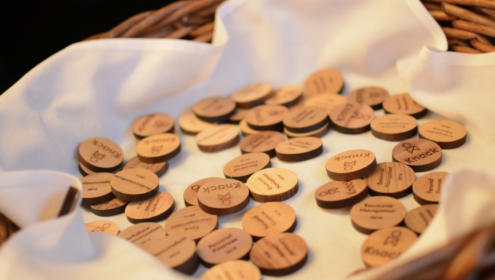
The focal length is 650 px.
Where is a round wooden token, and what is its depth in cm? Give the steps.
Pixel: (279, 254)
Opposite edges: (250, 257), (307, 250)
Apparent size = sqrt((307 - 250)^2 + (257 - 250)^2) = 57 px
Real size: about 3.2 cm
Distance = focal length * real size / apparent size = 650 * 3.2 / 57 = 36.5 cm
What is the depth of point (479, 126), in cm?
43.8
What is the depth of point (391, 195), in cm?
39.7
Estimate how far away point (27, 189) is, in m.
0.372
